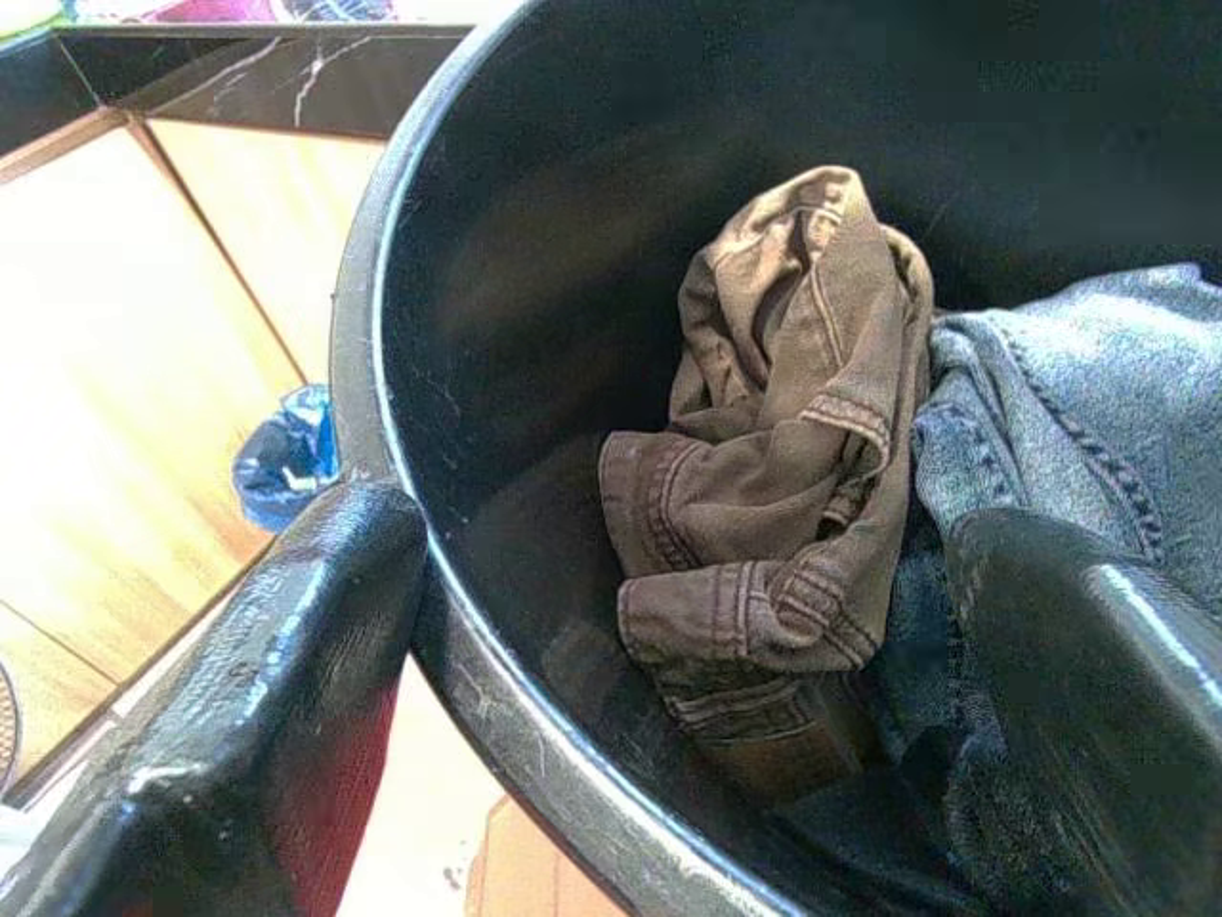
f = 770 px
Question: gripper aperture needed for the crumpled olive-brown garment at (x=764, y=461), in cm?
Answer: 9.4 cm

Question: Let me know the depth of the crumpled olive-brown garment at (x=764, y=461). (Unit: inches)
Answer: 9.0 in

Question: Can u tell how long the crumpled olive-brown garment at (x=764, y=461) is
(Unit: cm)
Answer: 18.8 cm

